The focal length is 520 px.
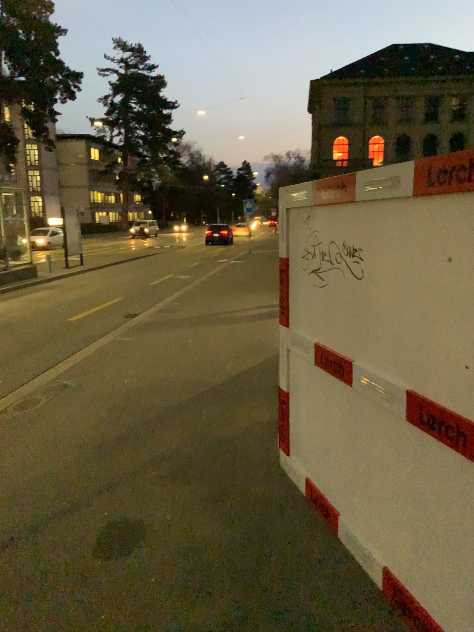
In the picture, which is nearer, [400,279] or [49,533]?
[400,279]

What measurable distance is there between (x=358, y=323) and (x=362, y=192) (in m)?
0.69

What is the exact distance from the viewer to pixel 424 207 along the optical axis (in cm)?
218

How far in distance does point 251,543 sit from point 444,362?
5.60ft

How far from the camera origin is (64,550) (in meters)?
3.08

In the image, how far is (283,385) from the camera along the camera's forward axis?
4.00 m

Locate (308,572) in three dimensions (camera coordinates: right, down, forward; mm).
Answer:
(394, 1430, 2842)

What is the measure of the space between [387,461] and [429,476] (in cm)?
36

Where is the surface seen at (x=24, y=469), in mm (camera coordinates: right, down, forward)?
(-1642, 1244, 4074)

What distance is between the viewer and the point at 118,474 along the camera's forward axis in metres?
3.98

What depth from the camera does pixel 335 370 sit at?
3.10m

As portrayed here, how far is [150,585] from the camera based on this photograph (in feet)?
9.10

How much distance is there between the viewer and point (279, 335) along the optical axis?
13.0 ft

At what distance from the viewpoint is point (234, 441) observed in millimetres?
4547

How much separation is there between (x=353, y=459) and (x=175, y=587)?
118 cm

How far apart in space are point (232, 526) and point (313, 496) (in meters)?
0.58

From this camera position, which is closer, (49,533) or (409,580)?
(409,580)

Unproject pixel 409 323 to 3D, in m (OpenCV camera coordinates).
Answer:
(0.78, 0.06, 2.35)

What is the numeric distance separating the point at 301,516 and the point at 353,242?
181 cm

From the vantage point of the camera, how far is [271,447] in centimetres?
443
